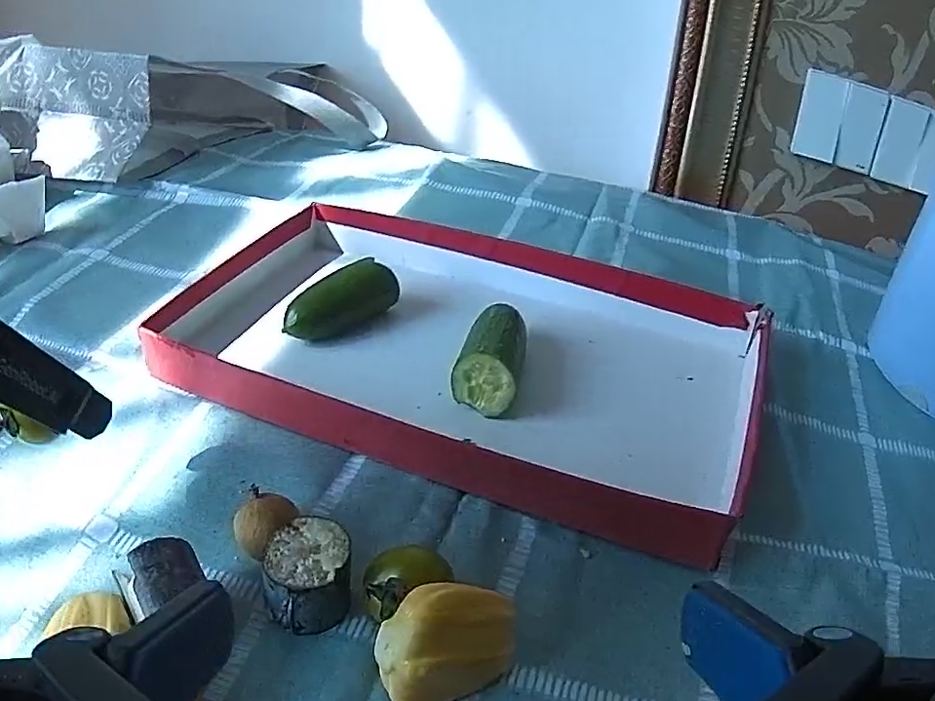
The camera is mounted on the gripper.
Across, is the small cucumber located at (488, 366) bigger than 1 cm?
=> yes
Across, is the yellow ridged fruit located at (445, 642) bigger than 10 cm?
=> no
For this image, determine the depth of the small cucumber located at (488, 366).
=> approximately 36.1 cm
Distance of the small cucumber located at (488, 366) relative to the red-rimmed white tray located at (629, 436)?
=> approximately 8.1 cm
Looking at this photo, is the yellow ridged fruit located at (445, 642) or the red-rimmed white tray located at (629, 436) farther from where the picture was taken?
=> the red-rimmed white tray
